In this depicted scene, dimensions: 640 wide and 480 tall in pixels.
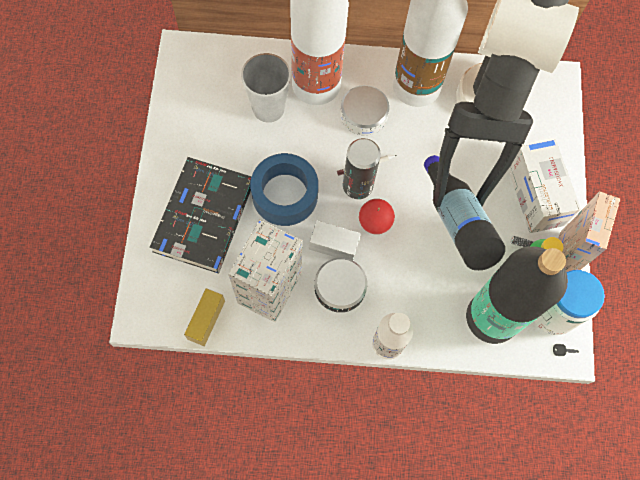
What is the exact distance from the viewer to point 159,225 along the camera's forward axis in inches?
48.51

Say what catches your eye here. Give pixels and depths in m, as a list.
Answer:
- can (364, 110): 1.301 m
- box (267, 270): 1.061 m

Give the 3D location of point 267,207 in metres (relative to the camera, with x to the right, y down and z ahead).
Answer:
(-0.086, -0.053, 1.223)

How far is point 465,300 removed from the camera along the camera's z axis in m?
1.230

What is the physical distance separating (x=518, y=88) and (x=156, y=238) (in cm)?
61.4

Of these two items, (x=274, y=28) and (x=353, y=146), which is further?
(x=274, y=28)

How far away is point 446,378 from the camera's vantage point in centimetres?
193.9

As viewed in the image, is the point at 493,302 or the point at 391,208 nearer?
the point at 493,302

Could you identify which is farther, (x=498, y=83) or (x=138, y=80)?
(x=138, y=80)

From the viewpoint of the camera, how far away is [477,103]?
101.1cm

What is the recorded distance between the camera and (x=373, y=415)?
1.904m

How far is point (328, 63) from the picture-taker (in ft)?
4.000

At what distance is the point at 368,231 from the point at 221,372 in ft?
2.781

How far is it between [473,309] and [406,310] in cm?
11.2

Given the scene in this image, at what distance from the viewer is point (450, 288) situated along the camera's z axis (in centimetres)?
123.6

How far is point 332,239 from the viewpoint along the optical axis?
121.7cm

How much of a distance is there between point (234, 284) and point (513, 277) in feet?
1.304

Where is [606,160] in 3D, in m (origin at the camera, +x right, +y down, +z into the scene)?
(0.825, -0.229, 2.156)
